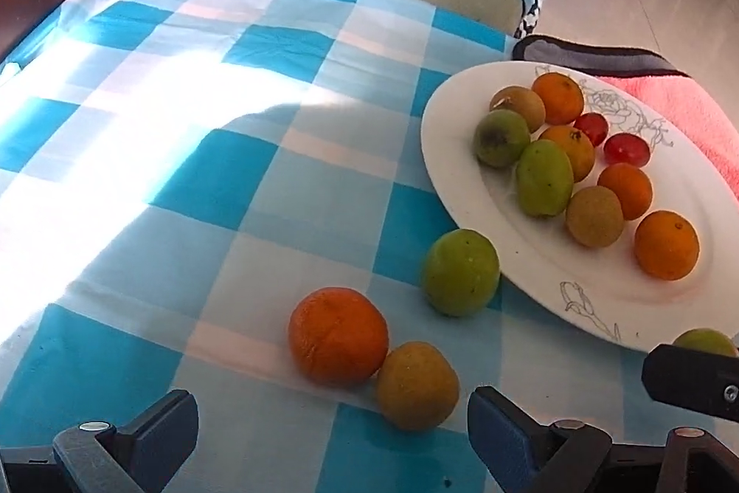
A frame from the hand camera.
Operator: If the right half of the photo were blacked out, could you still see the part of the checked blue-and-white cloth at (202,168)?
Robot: yes
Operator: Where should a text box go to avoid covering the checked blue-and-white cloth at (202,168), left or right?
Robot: right
